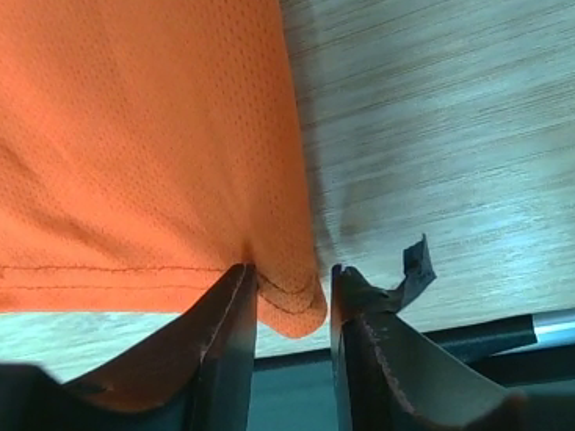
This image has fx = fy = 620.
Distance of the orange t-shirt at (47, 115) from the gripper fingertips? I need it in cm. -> About 6.8 cm
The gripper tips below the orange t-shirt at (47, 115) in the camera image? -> Yes
